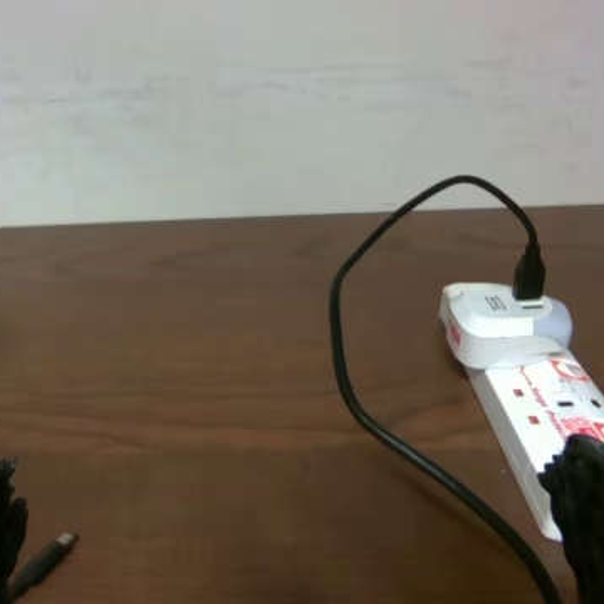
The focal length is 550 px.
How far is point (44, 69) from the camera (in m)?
0.54
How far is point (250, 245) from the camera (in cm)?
55.0
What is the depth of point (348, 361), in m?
0.38
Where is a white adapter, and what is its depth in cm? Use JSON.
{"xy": [544, 401], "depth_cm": 29.5}
